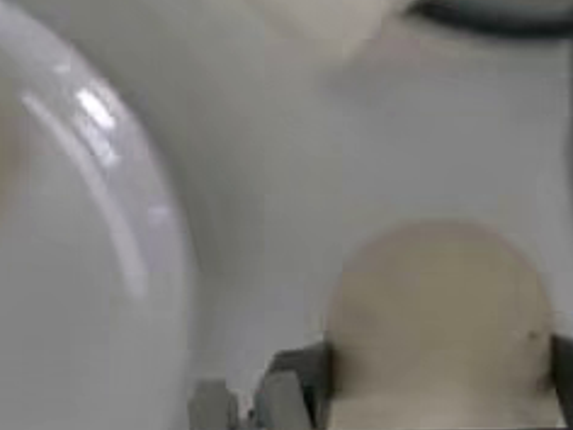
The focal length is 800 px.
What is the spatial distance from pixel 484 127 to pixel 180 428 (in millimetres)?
237

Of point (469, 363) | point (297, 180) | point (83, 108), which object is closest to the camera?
point (469, 363)

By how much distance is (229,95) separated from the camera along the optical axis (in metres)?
0.430

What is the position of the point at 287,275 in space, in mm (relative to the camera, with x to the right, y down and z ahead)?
(3, 33, 442)

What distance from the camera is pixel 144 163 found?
1.298 feet

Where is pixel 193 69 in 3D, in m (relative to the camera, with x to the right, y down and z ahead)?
(-0.046, -0.075, 0.425)

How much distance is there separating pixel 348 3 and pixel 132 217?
200mm

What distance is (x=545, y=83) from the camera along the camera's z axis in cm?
47.5

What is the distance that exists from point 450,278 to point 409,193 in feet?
0.764

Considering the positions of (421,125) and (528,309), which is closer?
(528,309)

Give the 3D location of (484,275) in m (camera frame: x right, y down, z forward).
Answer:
(0.057, 0.018, 0.226)

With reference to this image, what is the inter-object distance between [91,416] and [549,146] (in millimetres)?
299

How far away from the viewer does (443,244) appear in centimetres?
23.1

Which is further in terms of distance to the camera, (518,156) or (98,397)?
(518,156)

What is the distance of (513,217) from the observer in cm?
47.3

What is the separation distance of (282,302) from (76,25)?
0.175 meters

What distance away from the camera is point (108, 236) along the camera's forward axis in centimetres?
40.8

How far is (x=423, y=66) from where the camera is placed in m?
0.455

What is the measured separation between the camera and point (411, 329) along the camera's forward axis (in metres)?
0.226

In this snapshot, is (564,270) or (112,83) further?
(564,270)

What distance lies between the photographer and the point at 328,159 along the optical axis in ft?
1.458

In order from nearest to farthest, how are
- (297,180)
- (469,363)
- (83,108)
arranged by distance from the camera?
(469,363) → (83,108) → (297,180)

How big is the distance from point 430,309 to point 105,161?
8.64 inches
